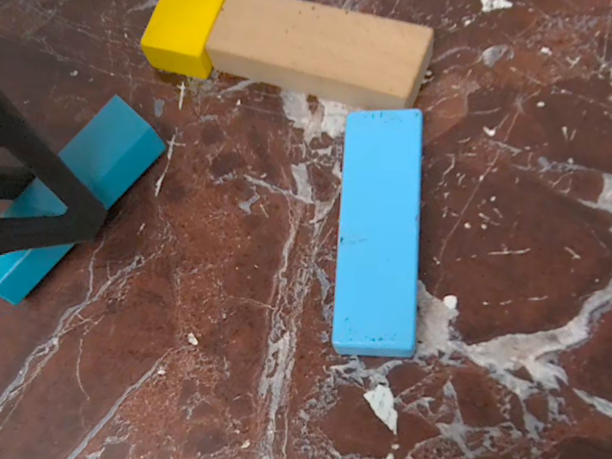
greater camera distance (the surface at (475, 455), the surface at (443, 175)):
the surface at (443, 175)
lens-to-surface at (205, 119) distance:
266 mm
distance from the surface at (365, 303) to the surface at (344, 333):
13 mm
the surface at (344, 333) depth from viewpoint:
204 mm
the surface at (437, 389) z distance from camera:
205 mm
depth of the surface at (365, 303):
207 mm
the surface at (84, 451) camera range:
217 mm
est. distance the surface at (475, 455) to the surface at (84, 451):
148 mm
